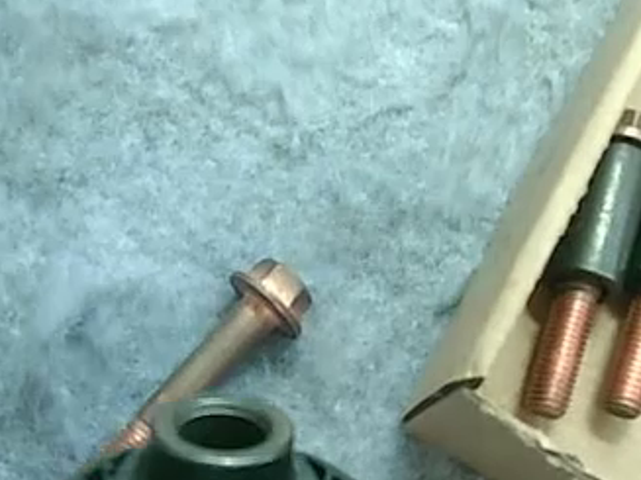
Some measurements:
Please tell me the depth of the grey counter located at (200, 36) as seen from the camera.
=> 22.7 cm
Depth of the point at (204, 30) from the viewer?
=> 22.7 cm
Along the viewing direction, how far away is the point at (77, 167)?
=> 20.9 cm
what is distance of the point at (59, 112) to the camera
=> 21.3 cm
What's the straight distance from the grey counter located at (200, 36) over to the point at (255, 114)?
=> 2.5 cm
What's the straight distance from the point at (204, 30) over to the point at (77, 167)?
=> 4.9 cm
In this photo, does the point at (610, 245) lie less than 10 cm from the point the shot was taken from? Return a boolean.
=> False
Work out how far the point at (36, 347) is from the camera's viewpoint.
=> 19.1 cm
